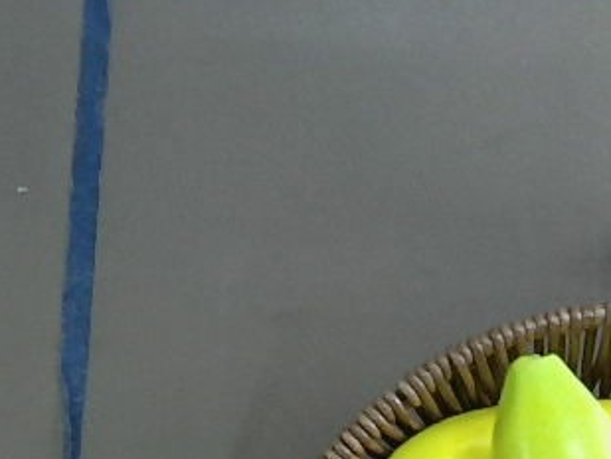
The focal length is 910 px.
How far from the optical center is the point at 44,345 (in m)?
0.299

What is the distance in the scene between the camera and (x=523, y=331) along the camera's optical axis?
0.259 m

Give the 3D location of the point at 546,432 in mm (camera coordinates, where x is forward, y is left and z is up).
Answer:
(209, -54, -46)

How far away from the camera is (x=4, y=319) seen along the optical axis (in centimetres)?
29.9

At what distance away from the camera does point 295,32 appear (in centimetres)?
31.1

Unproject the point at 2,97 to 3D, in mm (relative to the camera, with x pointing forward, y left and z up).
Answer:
(306, 102, 44)

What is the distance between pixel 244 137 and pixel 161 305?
0.205 ft

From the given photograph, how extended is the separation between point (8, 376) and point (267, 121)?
4.79 inches

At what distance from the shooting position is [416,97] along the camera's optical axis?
311 mm

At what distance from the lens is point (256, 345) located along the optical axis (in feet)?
0.987

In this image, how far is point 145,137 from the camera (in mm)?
306

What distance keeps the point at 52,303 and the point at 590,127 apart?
18.7 centimetres

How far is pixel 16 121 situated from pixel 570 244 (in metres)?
0.188

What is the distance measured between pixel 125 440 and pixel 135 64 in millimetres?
126

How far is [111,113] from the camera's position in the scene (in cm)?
30.6

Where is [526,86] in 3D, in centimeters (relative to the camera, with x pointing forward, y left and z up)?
(31.2, -7.3, 4.7)

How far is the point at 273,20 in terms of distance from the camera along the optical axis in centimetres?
31.1
